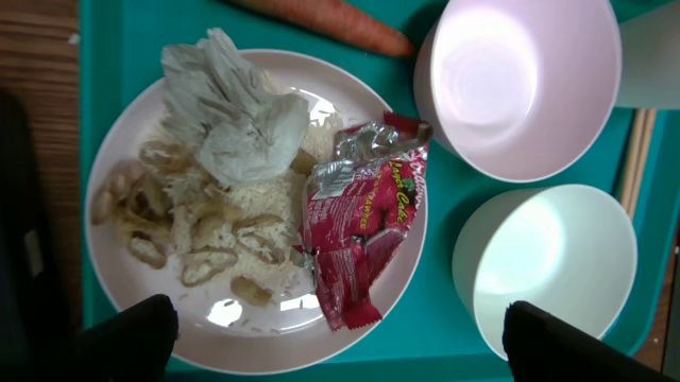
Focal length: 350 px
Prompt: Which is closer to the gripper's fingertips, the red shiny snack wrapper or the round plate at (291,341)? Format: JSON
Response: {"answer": "red shiny snack wrapper"}

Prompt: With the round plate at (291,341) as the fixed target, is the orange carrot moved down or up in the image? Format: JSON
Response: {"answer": "down"}

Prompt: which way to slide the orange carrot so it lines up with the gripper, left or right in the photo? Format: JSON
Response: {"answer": "left"}

